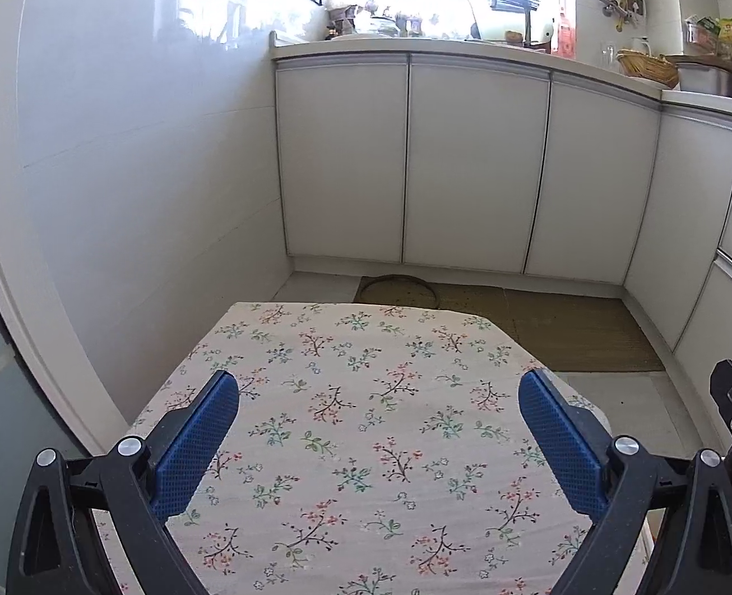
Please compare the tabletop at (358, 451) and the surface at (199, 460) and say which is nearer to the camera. the surface at (199, 460)
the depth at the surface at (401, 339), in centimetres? 50 cm from the camera.
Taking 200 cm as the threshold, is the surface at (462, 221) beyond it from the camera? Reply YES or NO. NO.
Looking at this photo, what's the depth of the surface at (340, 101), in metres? Somewhere near 0.87 m.
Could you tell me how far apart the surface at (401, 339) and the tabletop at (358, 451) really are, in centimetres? Around 19 cm.
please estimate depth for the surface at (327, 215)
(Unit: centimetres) The camera is 107 cm from the surface at (327, 215).
